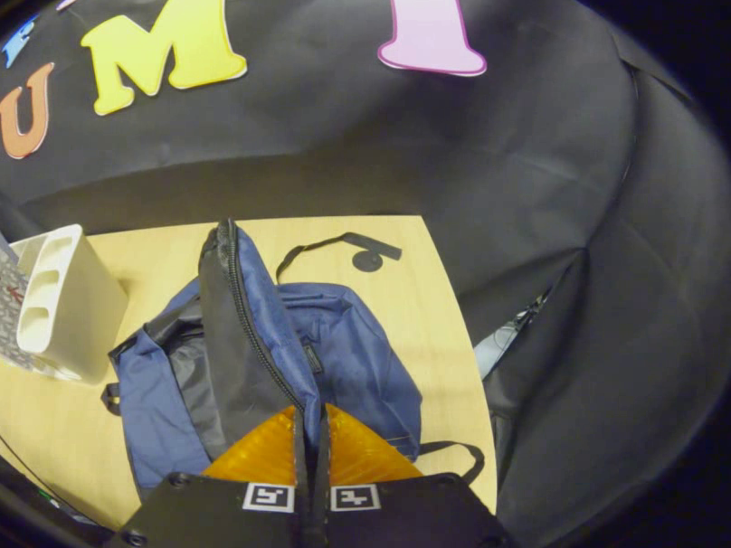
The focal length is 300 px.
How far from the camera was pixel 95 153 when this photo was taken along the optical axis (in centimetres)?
40.5

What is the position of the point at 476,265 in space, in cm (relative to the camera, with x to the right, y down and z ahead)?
(26.6, -2.8, 68.1)

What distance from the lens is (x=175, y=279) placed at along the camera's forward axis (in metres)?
0.484

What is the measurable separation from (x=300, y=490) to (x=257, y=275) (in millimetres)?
121

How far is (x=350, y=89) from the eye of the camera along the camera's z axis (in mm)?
383

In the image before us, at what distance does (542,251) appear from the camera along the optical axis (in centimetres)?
60.5

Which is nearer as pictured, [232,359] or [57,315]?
[232,359]

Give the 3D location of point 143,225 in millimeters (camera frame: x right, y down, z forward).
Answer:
(-543, -157, 589)

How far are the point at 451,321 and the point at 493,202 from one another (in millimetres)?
290

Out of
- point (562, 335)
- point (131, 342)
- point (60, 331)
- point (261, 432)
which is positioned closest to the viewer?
point (261, 432)

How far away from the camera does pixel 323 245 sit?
0.566 meters

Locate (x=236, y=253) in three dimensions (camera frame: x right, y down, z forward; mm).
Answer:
(-69, -14, 152)

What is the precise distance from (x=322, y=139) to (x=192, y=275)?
0.368 m

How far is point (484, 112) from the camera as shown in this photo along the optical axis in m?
0.405

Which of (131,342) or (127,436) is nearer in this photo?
(127,436)

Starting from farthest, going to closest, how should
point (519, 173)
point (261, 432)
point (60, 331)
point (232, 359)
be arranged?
point (519, 173) > point (60, 331) > point (232, 359) > point (261, 432)

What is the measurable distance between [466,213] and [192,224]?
61.0 cm

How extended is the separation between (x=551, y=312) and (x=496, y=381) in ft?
1.411

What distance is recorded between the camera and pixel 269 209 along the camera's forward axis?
1.954 ft

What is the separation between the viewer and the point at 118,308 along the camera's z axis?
39.5 cm

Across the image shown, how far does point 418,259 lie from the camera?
558 mm

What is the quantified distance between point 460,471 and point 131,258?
772 mm

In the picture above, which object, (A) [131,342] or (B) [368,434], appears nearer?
(B) [368,434]
